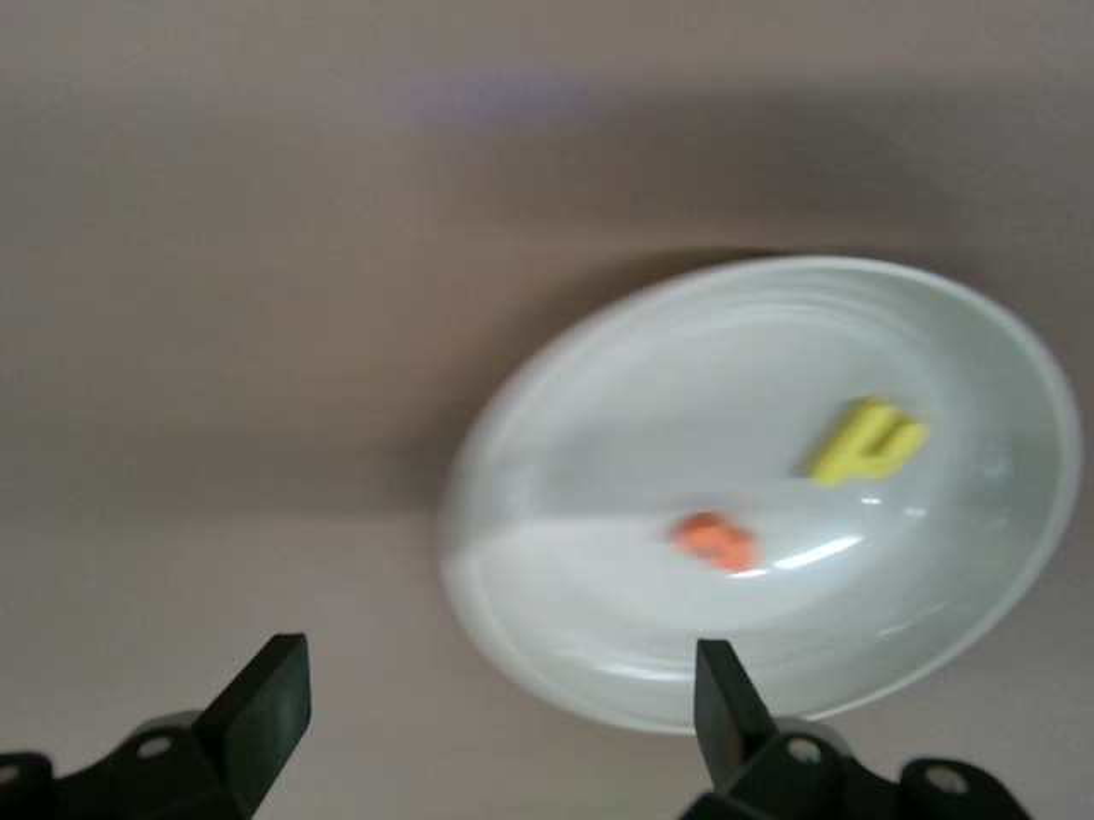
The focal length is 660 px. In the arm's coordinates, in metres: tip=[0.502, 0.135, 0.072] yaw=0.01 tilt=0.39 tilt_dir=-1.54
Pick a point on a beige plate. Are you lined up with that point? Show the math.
Beige plate: at (564, 445)
Spot straight below the gripper: (515, 492)
Error right in the picture ≈ 0.017 m
Error up in the picture ≈ 0.016 m
Picture right, in the arm's axes = (cos(yaw), sin(yaw)) = (cos(0.01), sin(0.01)) = (1.000, 0.010)
Picture up, in the arm's axes = (-sin(yaw), cos(yaw)) = (-0.010, 1.000)
Move = error right · picture right + error up · picture up = 0.017 · (1.000, 0.010) + 0.016 · (-0.010, 1.000) = (0.017, 0.016) m
New position = tip + move = (0.502, 0.135) + (0.017, 0.016) = (0.519, 0.151) m
Length of the move = √(0.017² + 0.016²) = 0.023 m
Lined up (within 0.02 m)? 0.023 ≥ 0.02, so no
